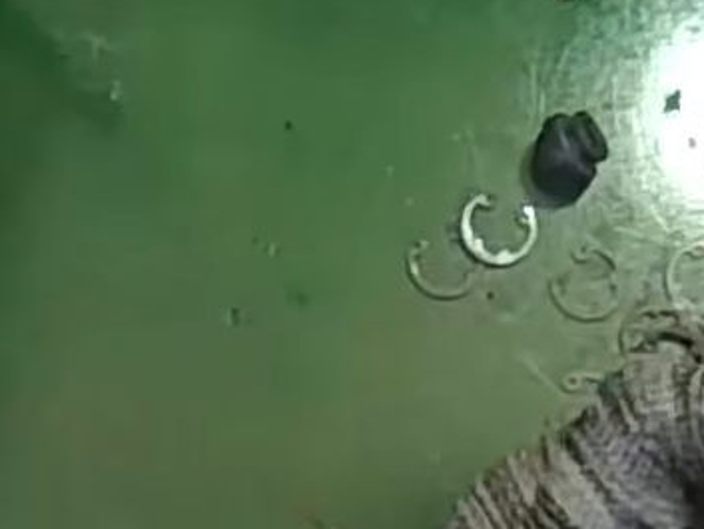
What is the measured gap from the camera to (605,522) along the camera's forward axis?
0.691 ft

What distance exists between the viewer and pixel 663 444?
0.213m

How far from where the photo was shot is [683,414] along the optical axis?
213 mm

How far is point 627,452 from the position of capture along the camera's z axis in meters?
0.213

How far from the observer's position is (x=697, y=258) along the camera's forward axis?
32.5cm

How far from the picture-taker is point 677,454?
213mm
